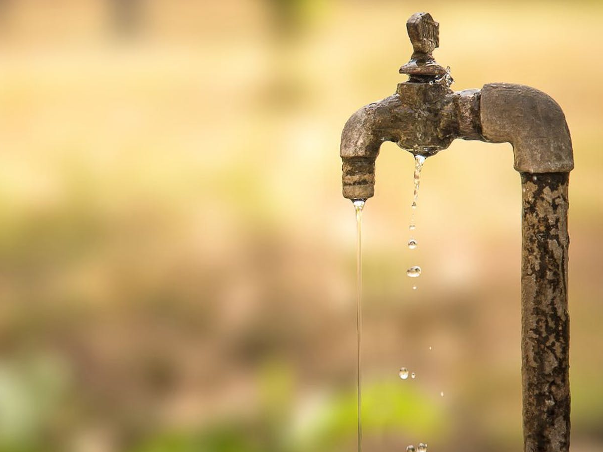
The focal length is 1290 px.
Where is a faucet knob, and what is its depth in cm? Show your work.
Position in the image: (423, 49)
Opposite edges: (421, 13), (424, 81)
Apparent span = sqrt((424 - 421)^2 + (81 - 13)^2) = 68 px
Actual span: about 3.8 cm
Depth = focal length * actual span / apparent span = 1290 * 3.8 / 68 = 72.1 cm
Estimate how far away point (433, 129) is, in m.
0.717
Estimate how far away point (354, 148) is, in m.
0.729
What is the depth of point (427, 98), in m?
0.716
